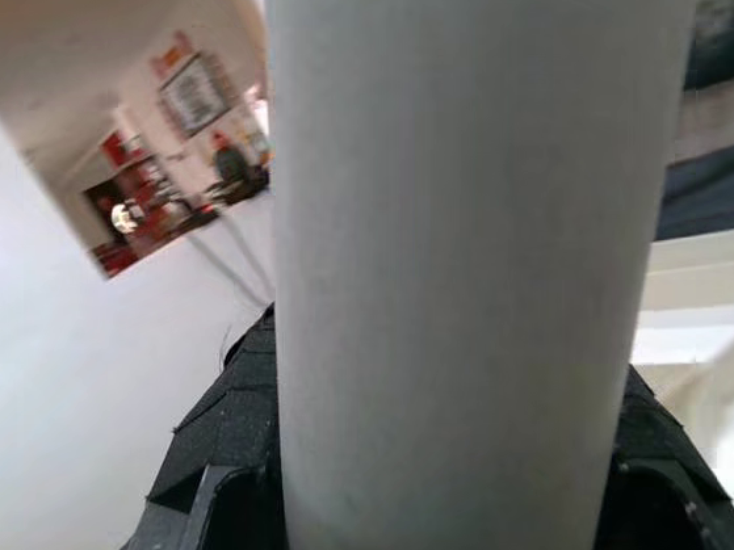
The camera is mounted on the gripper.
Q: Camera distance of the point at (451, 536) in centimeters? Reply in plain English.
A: The distance between the lens and the point at (451, 536) is 6cm.
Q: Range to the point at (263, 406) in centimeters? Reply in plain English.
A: The point at (263, 406) has a depth from the camera of 7cm.
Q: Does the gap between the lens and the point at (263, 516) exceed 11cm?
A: No.
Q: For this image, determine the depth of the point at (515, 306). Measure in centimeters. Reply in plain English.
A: The range from the camera to the point at (515, 306) is 5cm.
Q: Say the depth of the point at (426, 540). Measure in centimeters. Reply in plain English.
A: The picture puts the point at (426, 540) at a depth of 6cm.
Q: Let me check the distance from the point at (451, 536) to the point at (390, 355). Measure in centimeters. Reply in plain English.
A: As the crow flies, the point at (451, 536) to the point at (390, 355) is 2cm.
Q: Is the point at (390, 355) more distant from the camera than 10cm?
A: No.
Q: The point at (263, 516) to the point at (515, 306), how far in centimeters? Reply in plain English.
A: The direct distance between the point at (263, 516) and the point at (515, 306) works out to 4cm.
